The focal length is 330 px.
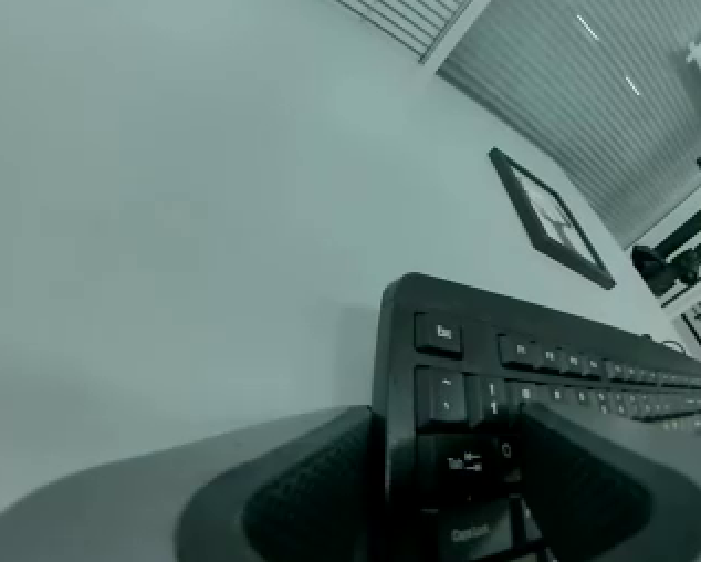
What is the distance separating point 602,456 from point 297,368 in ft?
0.318

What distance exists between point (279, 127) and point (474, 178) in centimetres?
21.4

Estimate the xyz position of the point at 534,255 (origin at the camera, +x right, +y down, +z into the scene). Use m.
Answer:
(0.170, -0.021, 0.278)

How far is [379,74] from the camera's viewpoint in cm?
38.6

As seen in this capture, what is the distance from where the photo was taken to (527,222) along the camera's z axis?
1.014 feet

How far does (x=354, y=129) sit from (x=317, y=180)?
0.090 m

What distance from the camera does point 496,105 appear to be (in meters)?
0.680

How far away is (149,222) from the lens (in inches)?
4.89

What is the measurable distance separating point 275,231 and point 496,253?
0.173 m

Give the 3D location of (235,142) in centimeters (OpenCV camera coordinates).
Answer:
(-6.5, -7.3, 17.4)

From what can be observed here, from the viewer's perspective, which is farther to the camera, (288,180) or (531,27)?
(531,27)

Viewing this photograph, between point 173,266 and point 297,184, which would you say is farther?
point 297,184

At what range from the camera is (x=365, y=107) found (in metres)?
0.292

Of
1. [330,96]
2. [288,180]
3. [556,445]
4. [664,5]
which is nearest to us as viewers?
[556,445]

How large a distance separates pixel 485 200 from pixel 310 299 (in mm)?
232

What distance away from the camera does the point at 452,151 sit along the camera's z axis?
1.117 feet

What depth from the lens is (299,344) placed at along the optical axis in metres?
0.127

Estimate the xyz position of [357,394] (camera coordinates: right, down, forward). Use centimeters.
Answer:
(0.1, 4.2, 12.4)

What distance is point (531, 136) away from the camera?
0.734 m

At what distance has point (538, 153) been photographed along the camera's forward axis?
2.172ft

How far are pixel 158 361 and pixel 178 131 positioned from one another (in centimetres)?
11.7

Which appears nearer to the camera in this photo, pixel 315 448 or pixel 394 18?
pixel 315 448

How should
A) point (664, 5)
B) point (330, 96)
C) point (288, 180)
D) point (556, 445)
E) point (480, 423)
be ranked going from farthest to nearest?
point (664, 5)
point (330, 96)
point (288, 180)
point (480, 423)
point (556, 445)
